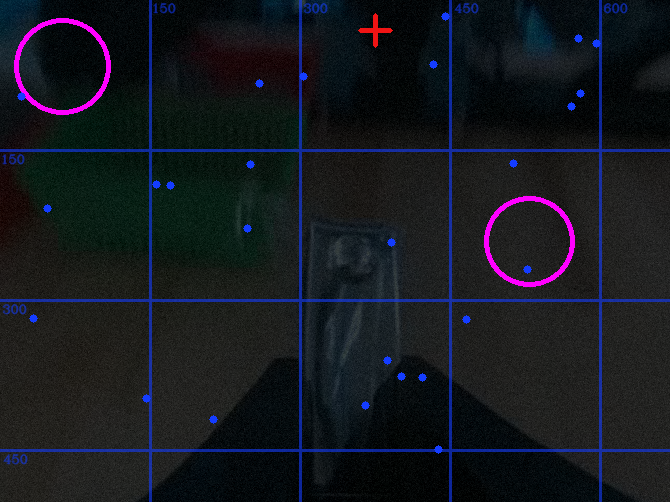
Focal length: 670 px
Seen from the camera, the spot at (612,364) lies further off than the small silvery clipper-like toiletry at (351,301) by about twenty-four centimetres.
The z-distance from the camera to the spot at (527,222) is forty-five centimetres.
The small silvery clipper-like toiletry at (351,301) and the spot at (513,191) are forty centimetres apart.
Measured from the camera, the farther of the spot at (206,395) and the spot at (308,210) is the spot at (308,210).
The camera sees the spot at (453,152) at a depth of fifty-two centimetres.
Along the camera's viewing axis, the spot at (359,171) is forty-nine centimetres out.
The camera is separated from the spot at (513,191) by forty-eight centimetres.
